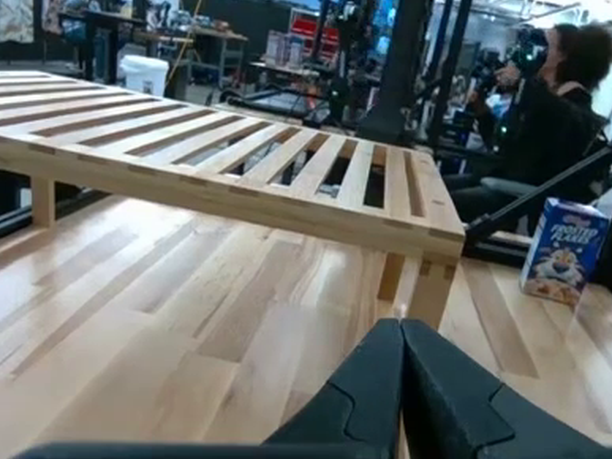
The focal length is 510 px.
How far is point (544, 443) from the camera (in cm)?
5.8
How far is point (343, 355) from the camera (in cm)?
45.1
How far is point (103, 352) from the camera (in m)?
0.387
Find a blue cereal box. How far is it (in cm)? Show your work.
Position in the image: (570, 233)
Edge pixels: (548, 298), (580, 204)
Span in the image = √((580 - 548)² + (298 - 204)²) = 99 px
Real span ≈ 12.8 cm
Distance from the camera = focal length × real span / span in the image = 510 × 12.8 / 99 = 65.9 cm
